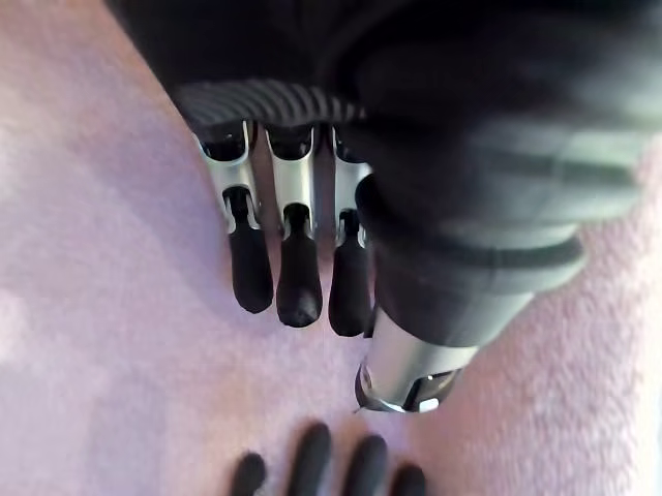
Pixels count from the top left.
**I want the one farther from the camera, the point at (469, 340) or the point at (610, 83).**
The point at (469, 340), it's more distant.

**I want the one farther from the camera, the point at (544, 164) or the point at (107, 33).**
The point at (107, 33), it's more distant.

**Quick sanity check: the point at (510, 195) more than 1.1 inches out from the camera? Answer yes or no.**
yes

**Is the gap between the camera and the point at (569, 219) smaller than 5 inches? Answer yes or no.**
yes

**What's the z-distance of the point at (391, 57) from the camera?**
Approximately 2.1 inches.

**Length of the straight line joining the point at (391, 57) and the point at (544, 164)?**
Roughly 1.2 inches in a straight line.

